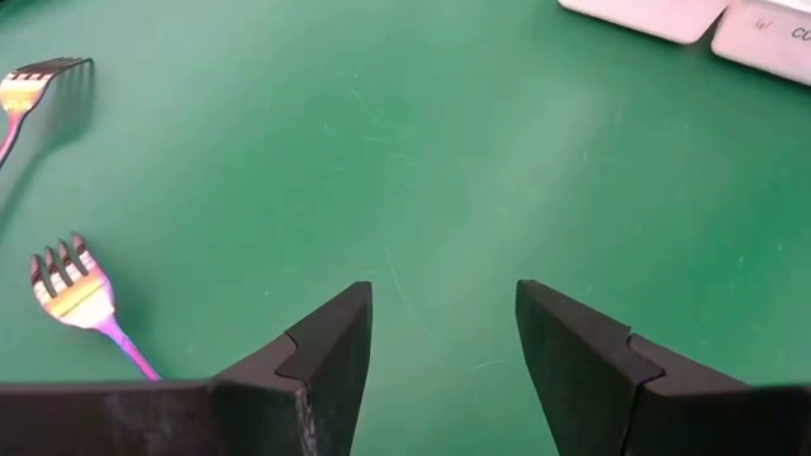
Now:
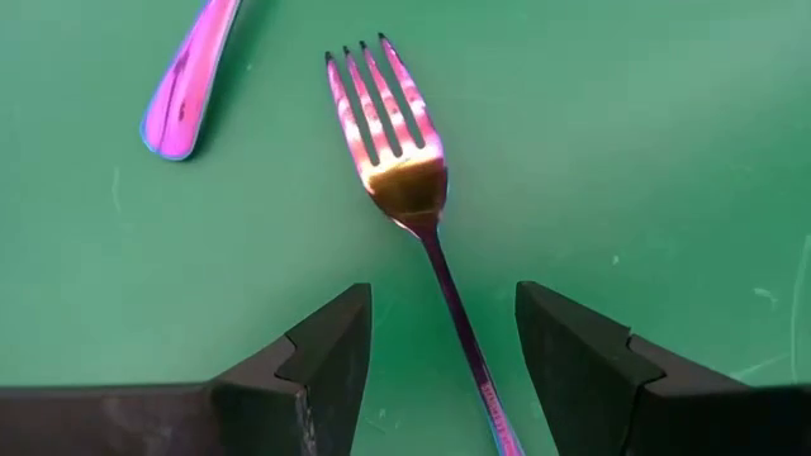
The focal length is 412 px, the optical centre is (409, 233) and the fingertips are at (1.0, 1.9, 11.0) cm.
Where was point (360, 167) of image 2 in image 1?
[42, 302]
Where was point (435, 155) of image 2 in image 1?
[99, 279]
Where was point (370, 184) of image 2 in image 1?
[54, 310]
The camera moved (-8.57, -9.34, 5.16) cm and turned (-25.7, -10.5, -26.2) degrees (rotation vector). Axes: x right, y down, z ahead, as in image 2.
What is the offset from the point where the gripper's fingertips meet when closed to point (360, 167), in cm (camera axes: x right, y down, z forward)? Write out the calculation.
Same point in image 1: (42, 302)
Lens distortion: small
Corrected for the turn = (42, 302) rotated by (25.7, 10.5, 26.2) degrees = (175, -30)
Parallax in y = -30 - 167 = -197 px
Pixels from centre = -30 - 233 = -263 px
Depth = (focal length * move down - pixels from centre * move ahead) / parallax = (412 * (-9.34) - (-263) * 5.16) / (-197) = (-3848.08 - (-1357.08)) / (-197) = -2491 / (-197) = 12.6 cm
Right of the camera = (x - centre x) * depth / focal length = (360 - 409) * 12.6 / 412 = -1.5 cm
Down from the camera = (y - centre y) * depth / focal length = (167 - 233) * 12.6 / 412 = -2.0 cm
From the fingertips = (right, down, depth) - fingertips = (-1.5, -2.0, 12.6) - (1.0, 1.9, 11.0) = (-2.5, -3.9, 1.6) cm
Is that point where the fingertips would close? no
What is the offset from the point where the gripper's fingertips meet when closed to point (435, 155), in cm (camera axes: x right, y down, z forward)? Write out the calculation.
Same point in image 1: (99, 279)
Lens distortion: small
Corrected for the turn = (99, 279) rotated by (25.7, 10.5, 26.2) degrees = (227, -31)
Parallax in x = 227 - 435 = -208 px
Pixels from centre = 227 - 409 = -182 px
Depth = (focal length * move right - pixels from centre * move ahead) / parallax = (412 * (-8.57) - (-182) * 5.16) / (-208) = (-3530.84 - (-939.12)) / (-208) = -2591.72 / (-208) = 12.5 cm
Right of the camera = (x - centre x) * depth / focal length = (435 - 409) * 12.5 / 412 = 0.8 cm
Down from the camera = (y - centre y) * depth / focal length = (155 - 233) * 12.5 / 412 = -2.4 cm
From the fingertips = (right, down, depth) - fingertips = (0.8, -2.4, 12.5) - (1.0, 1.9, 11.0) = (-0.2, -4.3, 1.5) cm
Is that point where the fingertips would close? no
